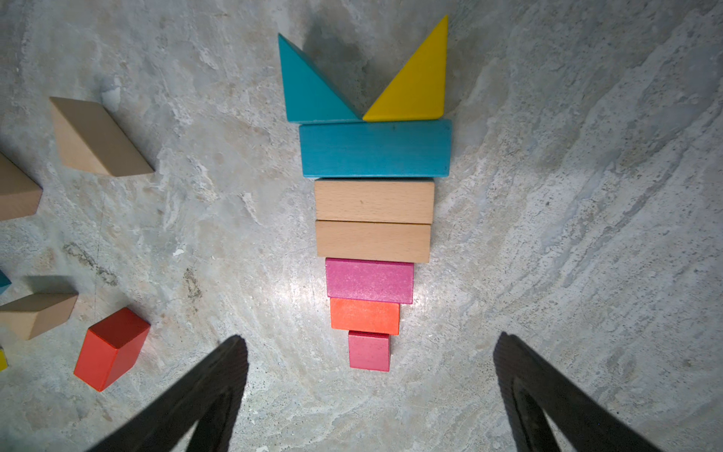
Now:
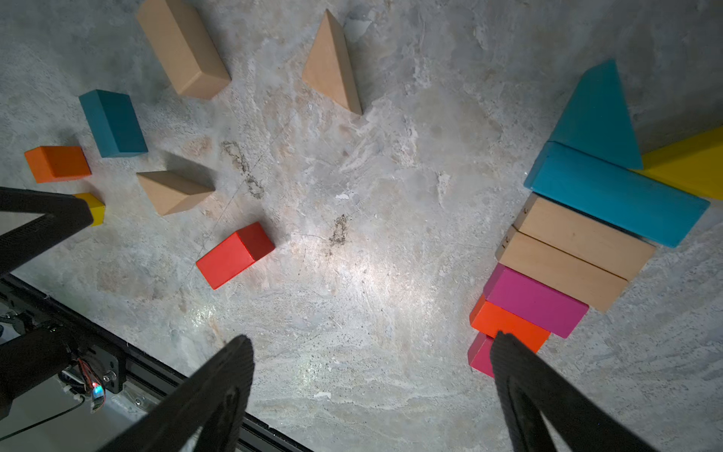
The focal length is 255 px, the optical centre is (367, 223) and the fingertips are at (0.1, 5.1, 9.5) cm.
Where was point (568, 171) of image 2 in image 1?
[320, 146]
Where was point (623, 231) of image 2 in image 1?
[397, 179]
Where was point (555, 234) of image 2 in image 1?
[346, 209]
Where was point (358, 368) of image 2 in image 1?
[276, 410]
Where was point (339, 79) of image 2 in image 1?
[90, 153]
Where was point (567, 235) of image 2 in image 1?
[356, 205]
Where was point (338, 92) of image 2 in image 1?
[95, 165]
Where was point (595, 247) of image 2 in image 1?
[385, 205]
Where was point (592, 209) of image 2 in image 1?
[361, 171]
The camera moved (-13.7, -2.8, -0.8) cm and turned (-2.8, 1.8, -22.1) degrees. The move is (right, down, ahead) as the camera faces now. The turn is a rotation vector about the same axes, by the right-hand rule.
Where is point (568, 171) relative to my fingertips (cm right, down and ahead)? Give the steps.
In image 1: (320, 146)
Lens distortion: small
Corrected for the turn = (320, 146) rotated by (2.8, -1.8, 22.1) degrees = (347, 118)
Disparity in x = 347 - 568 = -221 px
Pixels from centre = 347 - 367 = -20 px
Depth = (focal length * move right - pixels from centre * move ahead) / disparity = (255 * (-13.7) - (-20) * (-0.8)) / (-221) = (-3493.5 - 16) / (-221) = -3509.5 / (-221) = 15.9 cm
Right of the camera = (x - centre x) * depth / focal length = (568 - 367) * 15.9 / 255 = 12.5 cm
Down from the camera = (y - centre y) * depth / focal length = (171 - 223) * 15.9 / 255 = -3.2 cm
Offset = (right, down, depth) - fingertips = (12.5, -3.2, 15.9) - (0.1, 5.1, 9.5) = (12.4, -8.3, 6.4) cm
Between the fingers? no
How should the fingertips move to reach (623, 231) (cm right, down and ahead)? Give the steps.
In image 1: (397, 179)
Lens distortion: small
Corrected for the turn = (397, 179) rotated by (2.8, -1.8, 22.1) degrees = (406, 180)
Disparity in x = 406 - 623 = -217 px
Pixels from centre = 406 - 367 = 39 px
Depth = (focal length * move right - pixels from centre * move ahead) / disparity = (255 * (-13.7) - 39 * (-0.8)) / (-217) = (-3493.5 - (-31.2)) / (-217) = -3462.3 / (-217) = 16.0 cm
Right of the camera = (x - centre x) * depth / focal length = (623 - 367) * 16.0 / 255 = 16.1 cm
Down from the camera = (y - centre y) * depth / focal length = (231 - 223) * 16.0 / 255 = 0.5 cm
Offset = (right, down, depth) - fingertips = (16.1, 0.5, 16.0) - (0.1, 5.1, 9.5) = (16.0, -4.6, 6.5) cm
Between the fingers? no
